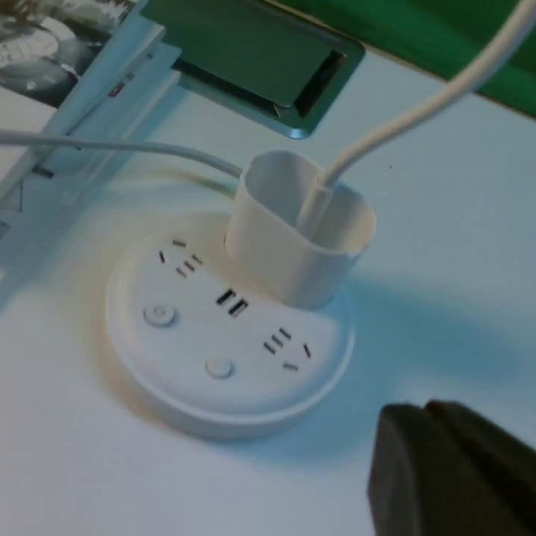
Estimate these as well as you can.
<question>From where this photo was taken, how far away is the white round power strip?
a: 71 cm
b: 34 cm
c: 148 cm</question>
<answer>b</answer>
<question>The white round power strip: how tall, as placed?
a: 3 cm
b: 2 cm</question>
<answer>a</answer>
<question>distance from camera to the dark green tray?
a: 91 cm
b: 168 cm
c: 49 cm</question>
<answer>c</answer>
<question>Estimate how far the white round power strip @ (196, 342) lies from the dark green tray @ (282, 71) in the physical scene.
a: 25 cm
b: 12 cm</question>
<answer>a</answer>
